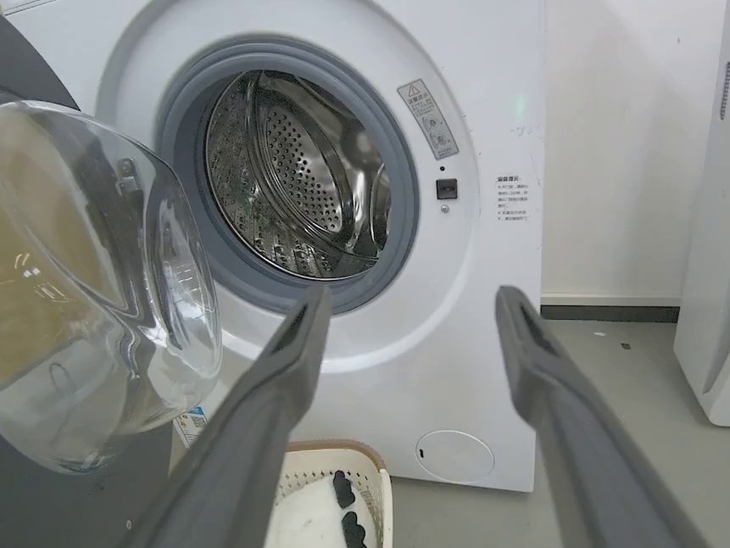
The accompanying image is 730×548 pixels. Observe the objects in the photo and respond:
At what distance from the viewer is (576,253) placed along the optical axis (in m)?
0.914

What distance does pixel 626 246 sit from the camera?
0.867 metres

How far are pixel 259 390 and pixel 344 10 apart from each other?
1.369 ft

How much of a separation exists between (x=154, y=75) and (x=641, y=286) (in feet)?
3.255

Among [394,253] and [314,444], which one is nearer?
[394,253]

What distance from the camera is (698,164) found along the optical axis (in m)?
0.754

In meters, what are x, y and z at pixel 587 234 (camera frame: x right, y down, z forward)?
(0.496, -0.089, 0.888)

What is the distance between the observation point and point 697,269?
0.669 m

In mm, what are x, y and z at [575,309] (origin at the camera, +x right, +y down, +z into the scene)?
(512, 86, 970)

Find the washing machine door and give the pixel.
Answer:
(34, 270)

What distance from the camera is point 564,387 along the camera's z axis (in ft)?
0.245

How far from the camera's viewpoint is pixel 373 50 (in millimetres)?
405

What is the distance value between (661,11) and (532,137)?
0.591 metres

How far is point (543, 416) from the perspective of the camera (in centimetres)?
7.6

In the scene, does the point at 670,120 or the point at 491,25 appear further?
the point at 670,120

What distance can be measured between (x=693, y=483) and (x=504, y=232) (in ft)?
1.727

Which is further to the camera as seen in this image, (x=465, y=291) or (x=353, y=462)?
(x=353, y=462)

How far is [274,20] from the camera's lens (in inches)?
16.67

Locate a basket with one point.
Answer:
[373, 483]
